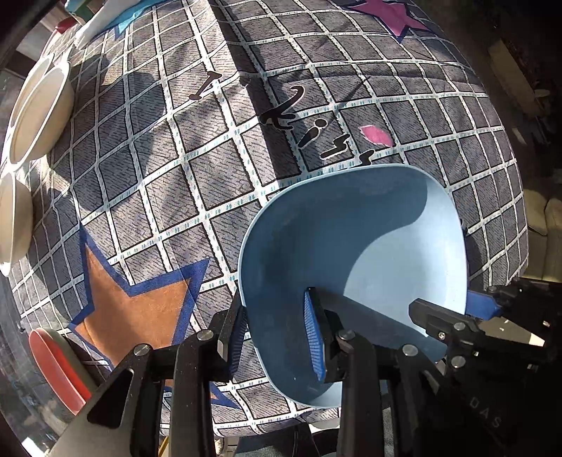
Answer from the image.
### What distance separates the point at (133, 274) from the camera? A rough figure will do. Use a full sentence.
The point at (133, 274) appears at a camera distance of 19 centimetres.

### For this image, determine the depth of the point at (168, 189). A rough figure will do. Use a full sentence.
Looking through the camera, the point at (168, 189) is about 18 centimetres away.

### Find the real distance, not the image one, between the point at (105, 157) and the point at (138, 246). A rough figure will do. Use a full sentence.
Between the point at (105, 157) and the point at (138, 246), the distance is 12 centimetres.

### What's the depth of the point at (139, 294) in this frame? A rough figure will do. Use a full sentence.
The scene depth at the point at (139, 294) is 19 centimetres.

